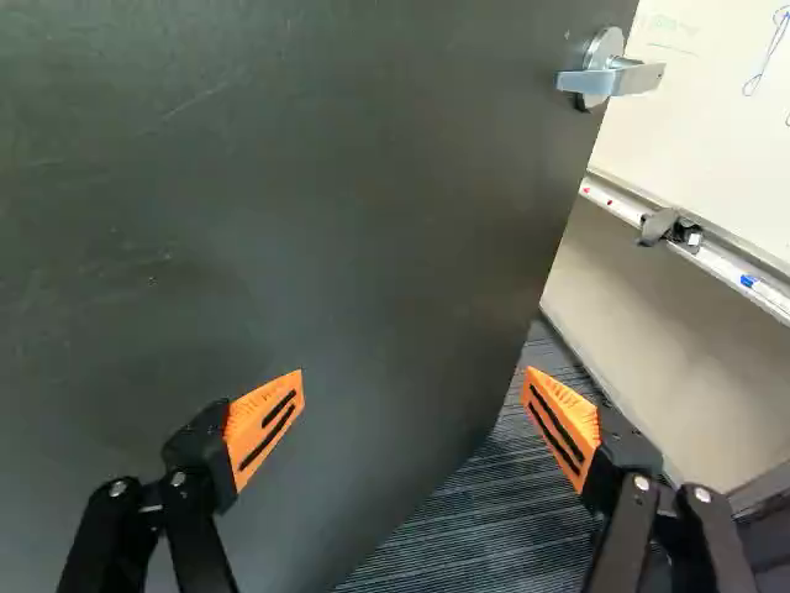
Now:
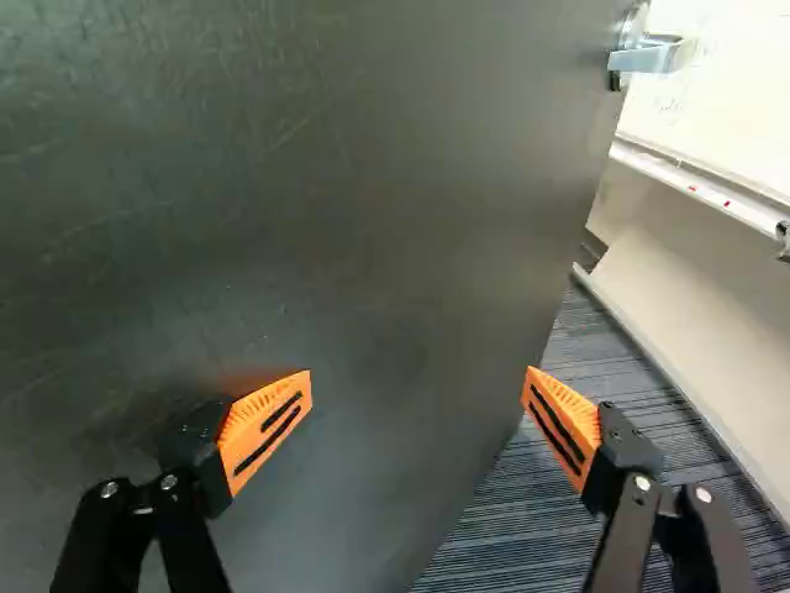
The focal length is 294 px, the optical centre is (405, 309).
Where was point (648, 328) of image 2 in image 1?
[565, 314]
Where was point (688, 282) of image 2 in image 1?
[593, 272]
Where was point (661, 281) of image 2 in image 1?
[574, 272]
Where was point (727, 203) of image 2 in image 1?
[610, 201]
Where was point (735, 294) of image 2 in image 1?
[624, 281]
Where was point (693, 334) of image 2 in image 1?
[596, 317]
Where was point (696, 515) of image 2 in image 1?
on the gripper
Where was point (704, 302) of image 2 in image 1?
[604, 289]
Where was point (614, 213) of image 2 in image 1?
hidden
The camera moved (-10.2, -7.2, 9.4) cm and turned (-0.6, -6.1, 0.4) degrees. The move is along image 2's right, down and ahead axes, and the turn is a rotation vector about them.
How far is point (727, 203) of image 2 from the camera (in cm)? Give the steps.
Same point in image 1: (610, 201)
Lens distortion: too large to triangulate
Depth ~ 71.3 cm
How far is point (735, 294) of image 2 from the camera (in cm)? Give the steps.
Same point in image 1: (624, 281)
Lens distortion: too large to triangulate
Depth ~ 86.4 cm
